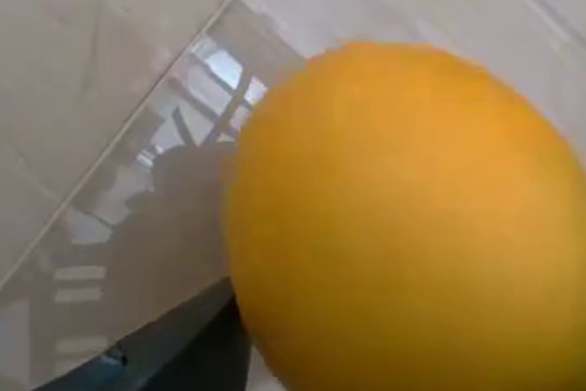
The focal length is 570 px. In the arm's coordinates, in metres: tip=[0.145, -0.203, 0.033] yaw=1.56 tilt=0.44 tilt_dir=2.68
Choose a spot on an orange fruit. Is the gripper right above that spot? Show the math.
Orange fruit: at (426, 234)
Where the gripper would land: (400, 313)
Error right in the picture ≈ -0.009 m (measured in the arm's xy plane; from this camera angle, the point appears right of the landing spot)
Error up in the picture ≈ 0.015 m
Picture right, in the arm's axes = (cos(yaw), sin(yaw)) = (cos(1.56), sin(1.56)) = (0.011, 1.000)
Picture up, in the arm's axes = (-sin(yaw), cos(yaw)) = (-1.000, 0.011)
Move = error right · picture right + error up · picture up = -0.009 · (0.011, 1.000) + 0.015 · (-1.000, 0.011) = (-0.015, -0.009) m
New position = tip + move = (0.145, -0.203) + (-0.015, -0.009) = (0.130, -0.212) m
Distance to move = √((-0.015)² + (-0.009)²) = 0.017 m
Lined up (within 0.02 m)? 0.017 < 0.02, so yes
